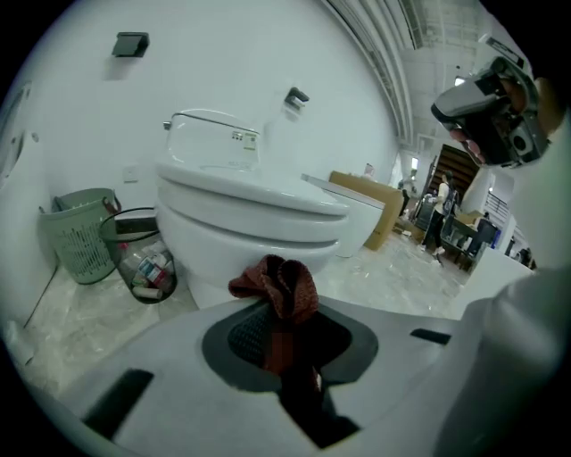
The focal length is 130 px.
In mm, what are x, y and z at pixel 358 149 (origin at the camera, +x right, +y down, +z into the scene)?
(1096, -1156, 1698)

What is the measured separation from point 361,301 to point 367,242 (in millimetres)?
865

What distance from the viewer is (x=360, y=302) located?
23.00 inches

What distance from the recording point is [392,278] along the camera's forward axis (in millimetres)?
823

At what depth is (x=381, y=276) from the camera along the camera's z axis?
83.4 centimetres

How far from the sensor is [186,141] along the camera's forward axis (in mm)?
370

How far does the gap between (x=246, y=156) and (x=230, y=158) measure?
73mm

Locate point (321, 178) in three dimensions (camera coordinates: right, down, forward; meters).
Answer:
(0.429, -0.567, 1.475)

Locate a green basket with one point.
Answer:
(82, 236)

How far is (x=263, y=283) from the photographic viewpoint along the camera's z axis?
9.4 cm

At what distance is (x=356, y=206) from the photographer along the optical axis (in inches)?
31.22

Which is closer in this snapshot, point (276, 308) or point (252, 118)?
point (276, 308)

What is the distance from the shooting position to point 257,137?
53.3 cm

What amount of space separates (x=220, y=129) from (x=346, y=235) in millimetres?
938

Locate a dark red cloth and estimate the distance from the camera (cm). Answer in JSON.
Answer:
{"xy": [277, 286], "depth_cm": 9.6}

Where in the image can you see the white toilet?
(242, 211)

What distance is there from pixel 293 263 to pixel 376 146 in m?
3.112

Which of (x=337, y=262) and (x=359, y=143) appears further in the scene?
(x=359, y=143)

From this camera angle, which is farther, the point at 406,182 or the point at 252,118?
the point at 406,182

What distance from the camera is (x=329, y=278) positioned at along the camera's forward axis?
72.5 centimetres
